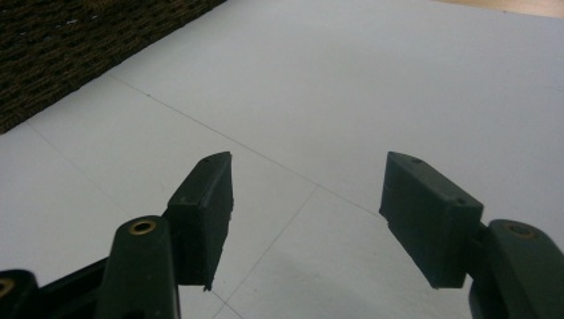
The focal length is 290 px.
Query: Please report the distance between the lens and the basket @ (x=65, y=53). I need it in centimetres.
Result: About 29.2 centimetres
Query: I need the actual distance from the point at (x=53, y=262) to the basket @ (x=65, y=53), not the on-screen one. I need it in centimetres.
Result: About 21.7 centimetres
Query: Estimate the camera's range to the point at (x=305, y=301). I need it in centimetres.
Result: About 15.3 centimetres
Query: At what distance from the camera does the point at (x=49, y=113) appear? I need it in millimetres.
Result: About 289 millimetres
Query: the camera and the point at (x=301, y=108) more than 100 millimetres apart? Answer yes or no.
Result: Yes
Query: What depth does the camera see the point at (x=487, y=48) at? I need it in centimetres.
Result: About 27.4 centimetres
